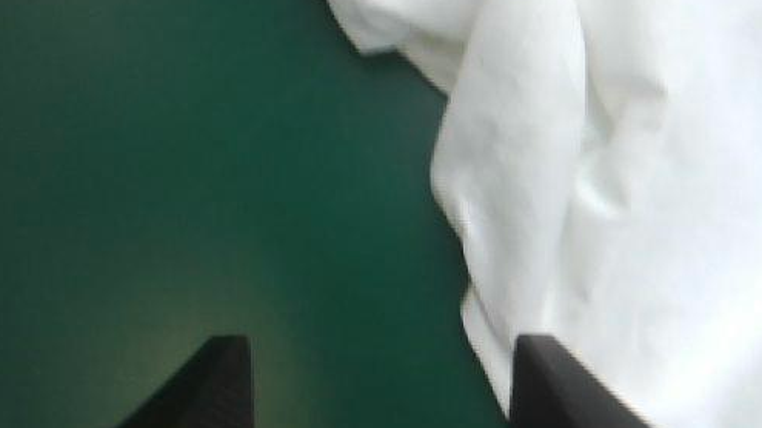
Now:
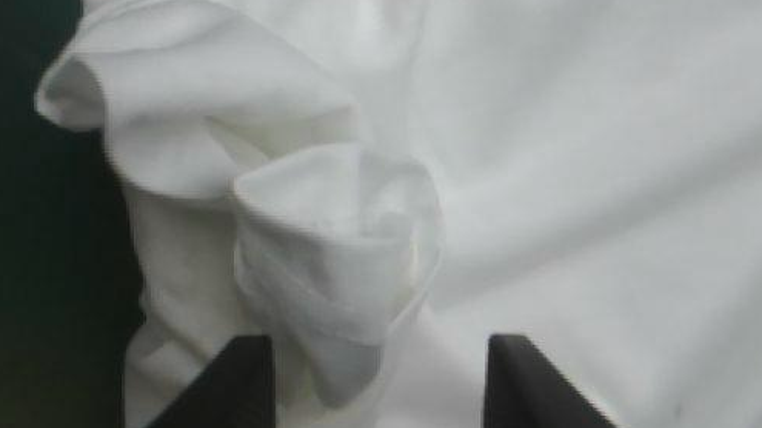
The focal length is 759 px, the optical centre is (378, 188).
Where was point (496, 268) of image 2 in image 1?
out of view
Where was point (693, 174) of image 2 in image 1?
out of view
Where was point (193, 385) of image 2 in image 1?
on the gripper
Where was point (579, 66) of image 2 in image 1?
out of view
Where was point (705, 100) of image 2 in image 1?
out of view
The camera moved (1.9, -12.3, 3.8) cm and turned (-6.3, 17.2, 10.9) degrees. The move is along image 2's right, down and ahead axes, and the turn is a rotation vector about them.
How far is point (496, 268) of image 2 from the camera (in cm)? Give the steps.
Match in image 1: out of view, so can't triangulate
Depth by eye ≈ 20.4 cm
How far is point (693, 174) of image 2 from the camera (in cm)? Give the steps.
Match in image 1: out of view, so can't triangulate
Depth by eye ≈ 21.3 cm
